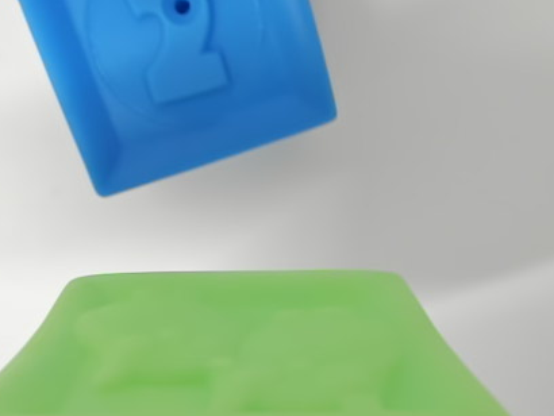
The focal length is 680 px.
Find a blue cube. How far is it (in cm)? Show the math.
Location: (183, 68)
Opposite edges: (53, 82), (308, 1)
Apparent span = sqrt((308 - 53)^2 + (82 - 1)^2) = 268 px
Real span: about 5.4 cm
Depth = focal length * real span / apparent span = 680 * 5.4 / 268 = 13.7 cm
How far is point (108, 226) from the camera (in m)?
0.201
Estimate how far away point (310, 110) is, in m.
0.144
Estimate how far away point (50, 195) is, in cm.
19.9
